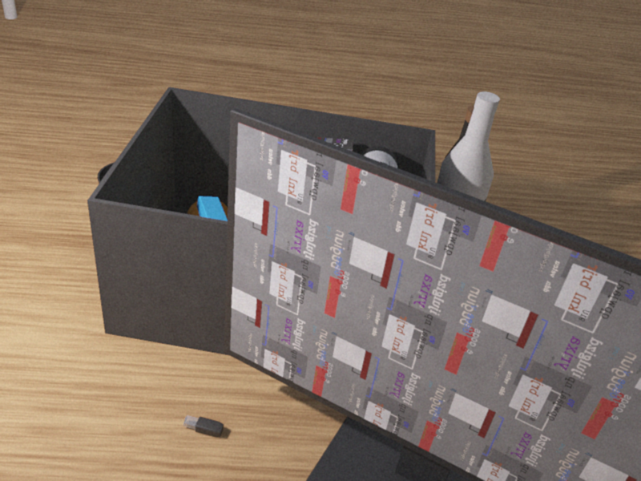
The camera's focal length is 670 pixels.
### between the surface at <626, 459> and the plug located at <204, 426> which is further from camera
plug located at <204, 426>

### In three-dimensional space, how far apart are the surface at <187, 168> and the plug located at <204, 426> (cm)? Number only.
44.7

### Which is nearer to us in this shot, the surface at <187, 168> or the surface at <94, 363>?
surface at <94, 363>

